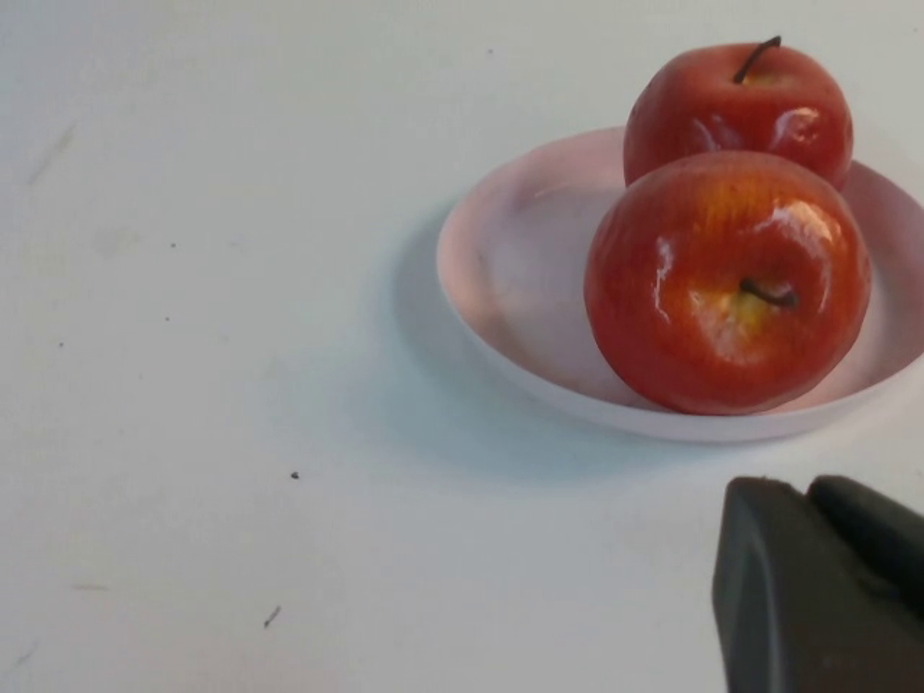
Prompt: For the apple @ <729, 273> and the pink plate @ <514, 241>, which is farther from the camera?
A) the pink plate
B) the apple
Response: A

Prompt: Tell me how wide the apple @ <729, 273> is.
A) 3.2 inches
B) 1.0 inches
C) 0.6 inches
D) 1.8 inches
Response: A

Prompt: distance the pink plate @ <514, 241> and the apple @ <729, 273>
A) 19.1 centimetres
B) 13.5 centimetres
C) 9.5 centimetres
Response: B

